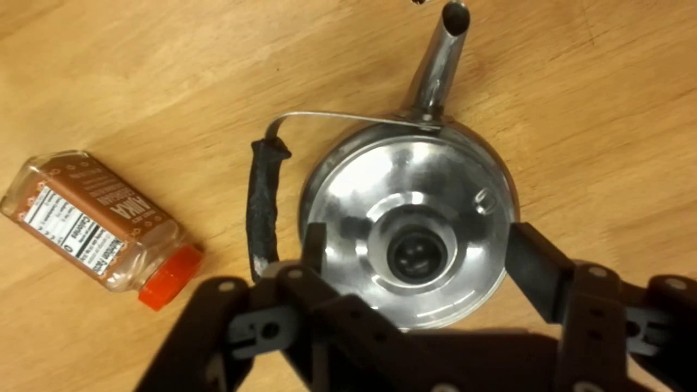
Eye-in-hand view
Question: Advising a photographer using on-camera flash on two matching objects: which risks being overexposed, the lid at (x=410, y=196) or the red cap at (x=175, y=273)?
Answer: The lid.

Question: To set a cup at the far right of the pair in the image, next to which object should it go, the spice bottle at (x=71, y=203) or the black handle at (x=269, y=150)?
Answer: The black handle.

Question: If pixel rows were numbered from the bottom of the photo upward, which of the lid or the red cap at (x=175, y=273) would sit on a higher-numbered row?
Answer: The lid.

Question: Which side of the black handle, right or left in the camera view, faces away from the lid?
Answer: Left.

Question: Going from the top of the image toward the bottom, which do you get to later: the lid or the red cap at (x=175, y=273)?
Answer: The red cap.

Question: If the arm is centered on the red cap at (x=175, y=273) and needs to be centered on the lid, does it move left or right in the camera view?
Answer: Right.

